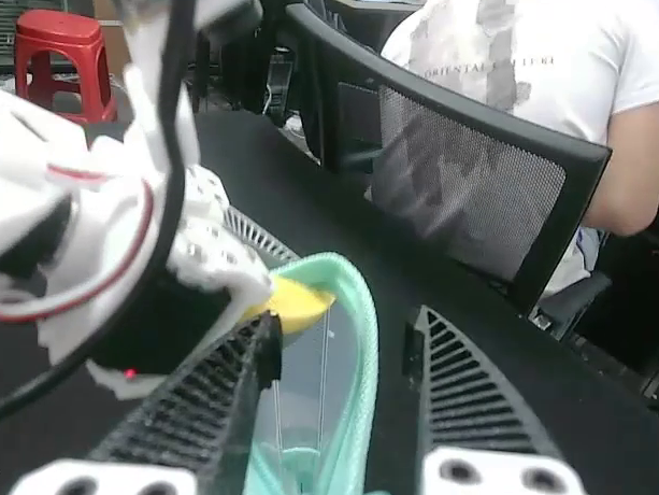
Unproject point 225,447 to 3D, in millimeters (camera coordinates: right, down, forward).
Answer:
(-18, 34, 85)

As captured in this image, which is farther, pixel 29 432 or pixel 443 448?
pixel 29 432

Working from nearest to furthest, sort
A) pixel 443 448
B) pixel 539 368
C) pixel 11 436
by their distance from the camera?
pixel 443 448, pixel 11 436, pixel 539 368

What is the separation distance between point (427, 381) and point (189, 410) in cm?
4.5

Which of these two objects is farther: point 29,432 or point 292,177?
point 292,177

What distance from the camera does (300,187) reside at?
57.8 centimetres

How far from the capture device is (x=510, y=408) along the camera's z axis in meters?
0.090

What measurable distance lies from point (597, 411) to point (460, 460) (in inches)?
16.25

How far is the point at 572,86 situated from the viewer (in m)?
0.528

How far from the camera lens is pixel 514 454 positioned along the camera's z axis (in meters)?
0.081

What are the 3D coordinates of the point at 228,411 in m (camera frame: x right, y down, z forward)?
(-0.019, 0.030, 0.090)

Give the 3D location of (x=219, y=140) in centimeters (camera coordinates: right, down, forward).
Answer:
(-14.1, -13.7, 62.2)

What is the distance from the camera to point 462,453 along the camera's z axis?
0.078m

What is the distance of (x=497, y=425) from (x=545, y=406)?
1.217 ft

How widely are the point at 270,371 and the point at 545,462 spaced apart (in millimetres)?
67

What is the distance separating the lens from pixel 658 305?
44.90 inches

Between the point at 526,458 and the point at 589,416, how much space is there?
1.306 feet

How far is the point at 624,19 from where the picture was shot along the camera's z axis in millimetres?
506

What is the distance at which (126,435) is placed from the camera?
85mm

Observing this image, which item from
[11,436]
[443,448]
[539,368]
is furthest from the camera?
[539,368]

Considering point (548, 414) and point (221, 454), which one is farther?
point (548, 414)

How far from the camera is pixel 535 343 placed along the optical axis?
464mm
